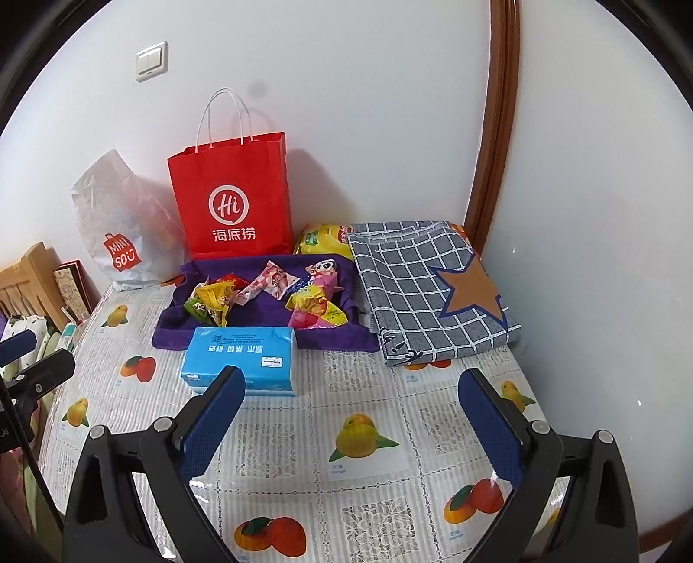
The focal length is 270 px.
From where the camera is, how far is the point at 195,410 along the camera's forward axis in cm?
7.2

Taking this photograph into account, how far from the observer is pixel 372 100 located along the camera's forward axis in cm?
45.7

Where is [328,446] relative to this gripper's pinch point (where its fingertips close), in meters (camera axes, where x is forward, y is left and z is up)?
(0.161, 0.030, -0.151)

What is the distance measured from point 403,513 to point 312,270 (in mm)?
424

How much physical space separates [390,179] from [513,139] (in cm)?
32.4

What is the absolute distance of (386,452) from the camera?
286 millimetres

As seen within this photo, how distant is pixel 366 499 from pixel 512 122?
0.753 metres

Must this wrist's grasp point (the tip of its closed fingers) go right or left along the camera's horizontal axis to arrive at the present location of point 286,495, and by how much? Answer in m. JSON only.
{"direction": "left", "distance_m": 0.076}

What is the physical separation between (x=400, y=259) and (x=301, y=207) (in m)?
0.265

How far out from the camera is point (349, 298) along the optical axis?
0.442 metres

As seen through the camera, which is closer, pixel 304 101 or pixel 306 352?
pixel 306 352

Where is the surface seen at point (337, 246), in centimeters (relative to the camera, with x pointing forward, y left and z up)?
(56.3, 3.2, 10.3)

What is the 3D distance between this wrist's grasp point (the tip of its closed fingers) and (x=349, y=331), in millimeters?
269

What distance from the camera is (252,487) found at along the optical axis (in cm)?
23.6

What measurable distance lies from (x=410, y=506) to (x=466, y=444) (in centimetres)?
11.2

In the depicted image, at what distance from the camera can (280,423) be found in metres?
0.310

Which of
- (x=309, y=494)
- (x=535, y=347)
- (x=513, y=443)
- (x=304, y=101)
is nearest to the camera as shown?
(x=513, y=443)

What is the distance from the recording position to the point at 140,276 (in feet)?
1.517

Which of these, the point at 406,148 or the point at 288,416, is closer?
the point at 288,416

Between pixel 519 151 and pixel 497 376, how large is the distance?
483 mm

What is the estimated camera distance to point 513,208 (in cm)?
51.7

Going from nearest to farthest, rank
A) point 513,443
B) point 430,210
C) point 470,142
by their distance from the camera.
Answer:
point 513,443
point 470,142
point 430,210

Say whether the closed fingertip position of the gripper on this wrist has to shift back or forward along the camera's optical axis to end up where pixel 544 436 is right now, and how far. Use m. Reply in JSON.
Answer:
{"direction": "back", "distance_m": 0.072}

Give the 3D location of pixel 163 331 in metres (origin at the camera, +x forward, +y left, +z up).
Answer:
(0.360, 0.312, -0.062)

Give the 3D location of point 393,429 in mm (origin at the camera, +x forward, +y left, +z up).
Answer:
(312, -54, -175)

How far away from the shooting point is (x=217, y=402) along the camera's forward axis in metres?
0.082
